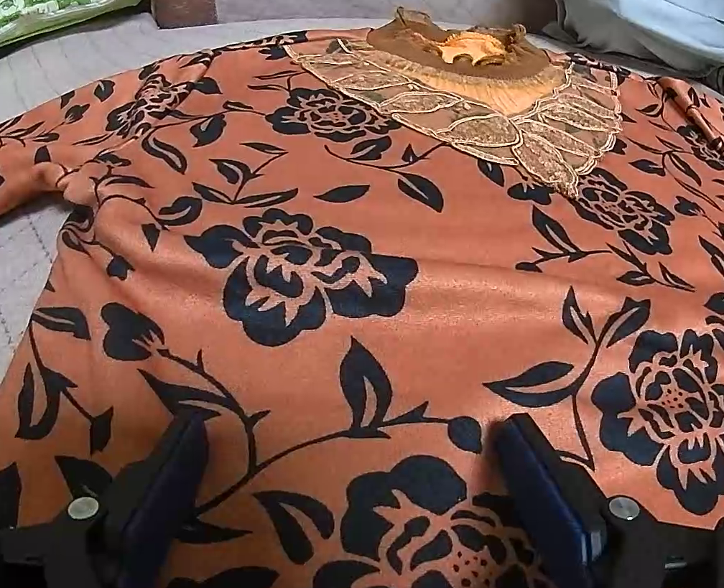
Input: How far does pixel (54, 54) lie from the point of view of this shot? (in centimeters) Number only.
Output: 39.7
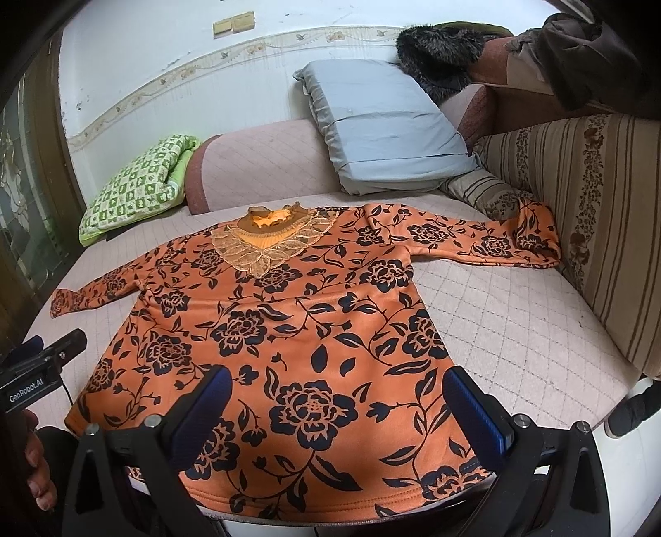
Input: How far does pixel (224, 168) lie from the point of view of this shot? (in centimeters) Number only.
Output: 67.7
